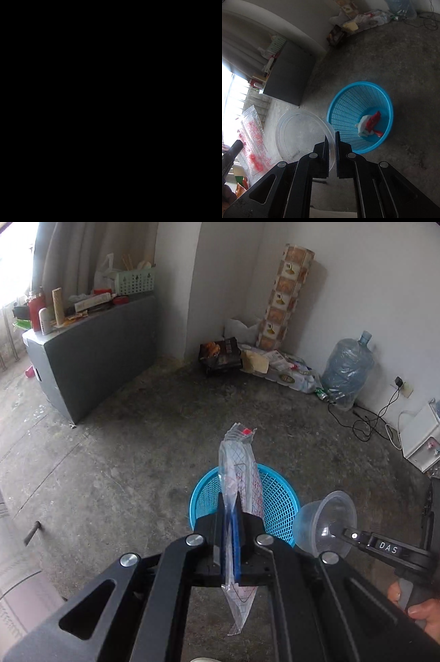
[request] Give me the depth of point column 144, row 376.
[reply] approx. 97.8cm
[request] Give me the depth of point column 326, row 489.
[reply] approx. 73.8cm
[request] Give me the depth of point column 338, row 312.
[reply] approx. 93.5cm
[request] Give me the depth of point column 346, row 393.
[reply] approx. 103.0cm
